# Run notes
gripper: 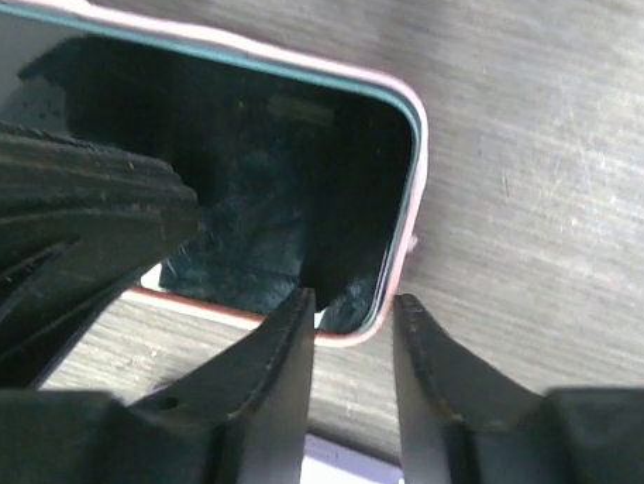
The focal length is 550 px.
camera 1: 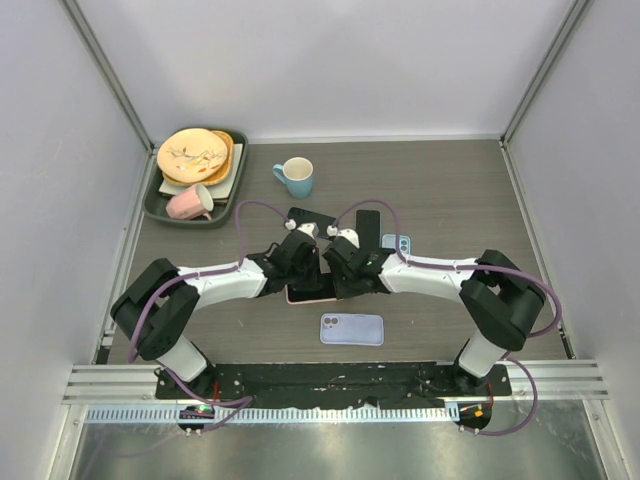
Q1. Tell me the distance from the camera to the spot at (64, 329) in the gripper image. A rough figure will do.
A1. Estimated at 115 mm.

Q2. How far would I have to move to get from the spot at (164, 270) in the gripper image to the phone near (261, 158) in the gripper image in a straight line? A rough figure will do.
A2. Estimated: 46 mm.

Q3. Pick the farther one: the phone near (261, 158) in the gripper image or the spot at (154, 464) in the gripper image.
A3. The phone near (261, 158) in the gripper image is deeper.

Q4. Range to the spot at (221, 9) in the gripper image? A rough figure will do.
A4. Close to 136 mm.

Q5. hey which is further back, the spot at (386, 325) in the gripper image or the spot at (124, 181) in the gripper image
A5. That's the spot at (386, 325) in the gripper image.

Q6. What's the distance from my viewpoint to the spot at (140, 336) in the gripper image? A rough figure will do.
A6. About 180 mm from the camera.

